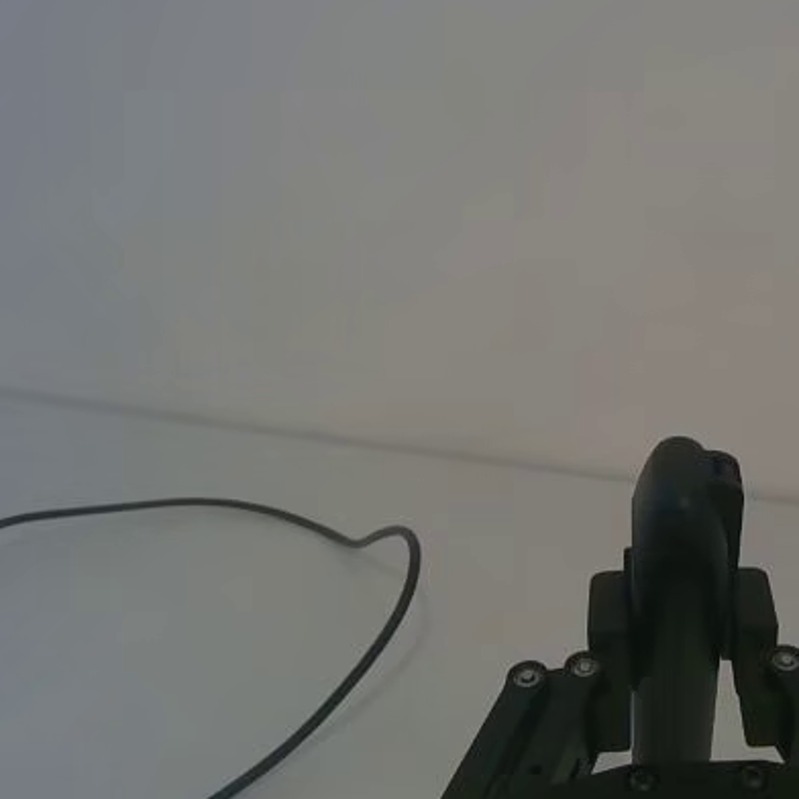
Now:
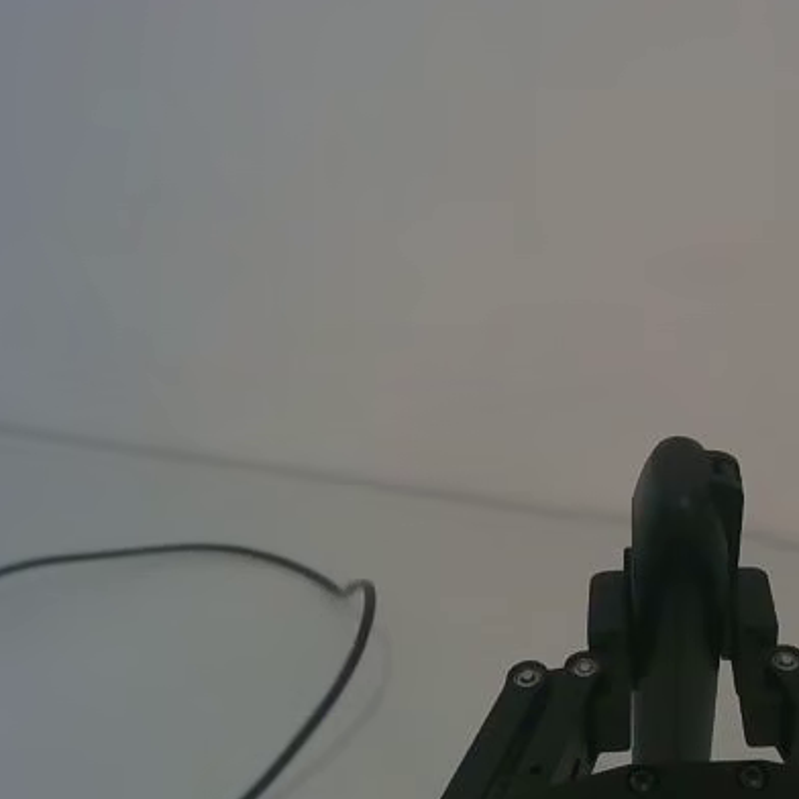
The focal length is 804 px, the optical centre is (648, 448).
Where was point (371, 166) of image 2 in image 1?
[378, 113]
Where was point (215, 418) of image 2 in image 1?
[216, 375]
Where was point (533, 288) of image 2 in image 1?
[543, 241]
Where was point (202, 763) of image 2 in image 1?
[212, 712]
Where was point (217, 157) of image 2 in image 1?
[218, 104]
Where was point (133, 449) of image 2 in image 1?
[132, 406]
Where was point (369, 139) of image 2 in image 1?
[376, 85]
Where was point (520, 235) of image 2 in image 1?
[531, 186]
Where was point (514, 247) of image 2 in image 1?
[524, 199]
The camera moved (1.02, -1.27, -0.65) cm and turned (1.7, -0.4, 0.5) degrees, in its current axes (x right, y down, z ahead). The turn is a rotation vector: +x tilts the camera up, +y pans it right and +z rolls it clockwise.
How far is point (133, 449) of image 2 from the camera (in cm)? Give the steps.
Same point in image 1: (132, 406)
Lens distortion: small
Corrected for the turn = (132, 406) rotated by (-1.7, 0.4, -0.5) degrees = (140, 434)
Disparity in y = 434 - 449 = -15 px
Pixels from centre = 434 - 448 = -14 px
Depth = (focal length * move down - pixels from centre * move ahead) / disparity = (804 * (-1.27) - (-14) * (-0.65)) / (-15) = (-1021.08 - 9.1) / (-15) = -1030.18 / (-15) = 68.7 cm
